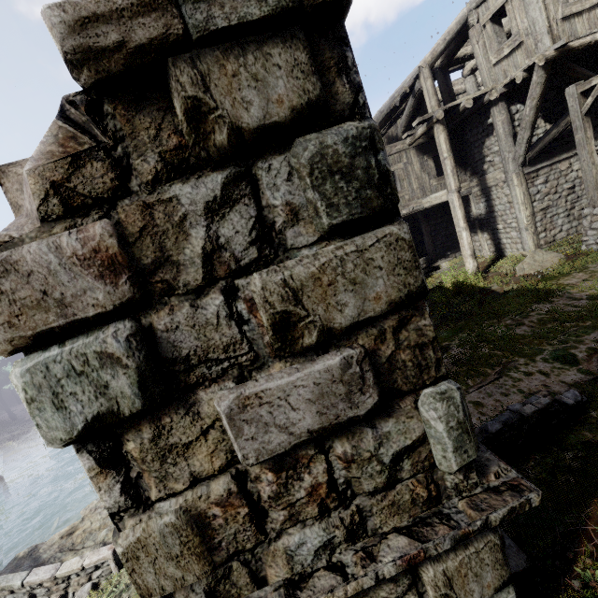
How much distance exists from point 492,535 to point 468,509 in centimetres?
43

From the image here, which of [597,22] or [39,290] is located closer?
[39,290]

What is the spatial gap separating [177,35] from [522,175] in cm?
1330

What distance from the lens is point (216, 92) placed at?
5.53 ft

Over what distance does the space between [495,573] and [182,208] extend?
11.7 ft

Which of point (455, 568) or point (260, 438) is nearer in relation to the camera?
point (260, 438)

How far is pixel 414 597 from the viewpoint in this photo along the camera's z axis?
7.70 feet

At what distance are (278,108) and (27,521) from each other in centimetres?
2191

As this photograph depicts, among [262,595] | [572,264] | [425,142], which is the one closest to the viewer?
[262,595]

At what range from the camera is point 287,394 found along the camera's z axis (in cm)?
195

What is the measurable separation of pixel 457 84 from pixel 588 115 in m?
11.1

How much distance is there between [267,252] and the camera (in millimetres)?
1900

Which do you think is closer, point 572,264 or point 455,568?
point 455,568

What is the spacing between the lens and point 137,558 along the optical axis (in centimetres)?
196

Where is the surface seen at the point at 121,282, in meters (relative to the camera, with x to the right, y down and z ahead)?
(-1.05, -0.10, 1.76)

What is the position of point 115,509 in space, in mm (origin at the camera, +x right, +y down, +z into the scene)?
(-1194, 1370, 1944)

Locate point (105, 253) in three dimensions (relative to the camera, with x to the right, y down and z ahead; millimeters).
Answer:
(-1122, -262, 1730)

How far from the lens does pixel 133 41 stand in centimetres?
156

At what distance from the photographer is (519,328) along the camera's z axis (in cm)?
689

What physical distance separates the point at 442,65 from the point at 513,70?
12.8 ft

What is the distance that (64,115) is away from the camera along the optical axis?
1.66 metres

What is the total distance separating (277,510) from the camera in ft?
6.90

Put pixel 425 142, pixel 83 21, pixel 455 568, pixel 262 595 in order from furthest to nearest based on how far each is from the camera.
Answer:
pixel 425 142 > pixel 455 568 > pixel 262 595 > pixel 83 21
